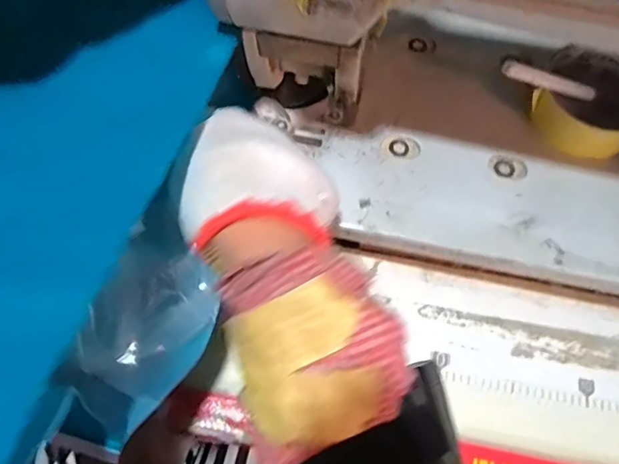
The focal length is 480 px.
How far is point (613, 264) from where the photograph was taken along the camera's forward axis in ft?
0.989

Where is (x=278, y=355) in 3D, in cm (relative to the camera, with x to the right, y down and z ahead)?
(-1.2, 4.9, 19.5)

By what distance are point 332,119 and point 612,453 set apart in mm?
291

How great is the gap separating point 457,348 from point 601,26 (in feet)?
0.705

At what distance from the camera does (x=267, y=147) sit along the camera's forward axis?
0.820 feet

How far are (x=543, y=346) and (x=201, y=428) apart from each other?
9.44 inches

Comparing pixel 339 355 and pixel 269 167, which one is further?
pixel 269 167

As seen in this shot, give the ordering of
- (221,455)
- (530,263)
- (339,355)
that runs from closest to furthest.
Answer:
(339,355) < (530,263) < (221,455)

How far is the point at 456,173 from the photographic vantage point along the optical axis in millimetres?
333

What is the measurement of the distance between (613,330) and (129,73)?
1.178ft

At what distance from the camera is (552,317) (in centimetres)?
34.3

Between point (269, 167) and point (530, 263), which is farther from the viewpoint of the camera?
point (530, 263)

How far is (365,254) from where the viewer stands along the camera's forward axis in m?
0.364

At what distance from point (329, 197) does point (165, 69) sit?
112 mm

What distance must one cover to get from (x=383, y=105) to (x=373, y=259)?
0.374ft

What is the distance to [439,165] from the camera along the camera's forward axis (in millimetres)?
335

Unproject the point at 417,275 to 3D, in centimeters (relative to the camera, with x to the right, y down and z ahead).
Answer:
(8.1, 3.3, 35.7)

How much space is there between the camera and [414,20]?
1.260 feet

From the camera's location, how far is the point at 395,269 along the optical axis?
1.178 feet

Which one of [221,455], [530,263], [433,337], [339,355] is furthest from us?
[221,455]

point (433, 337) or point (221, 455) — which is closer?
point (433, 337)

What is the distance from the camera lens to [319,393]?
0.625ft

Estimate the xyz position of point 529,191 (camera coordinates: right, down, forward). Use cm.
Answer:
(15.1, -2.8, 32.5)
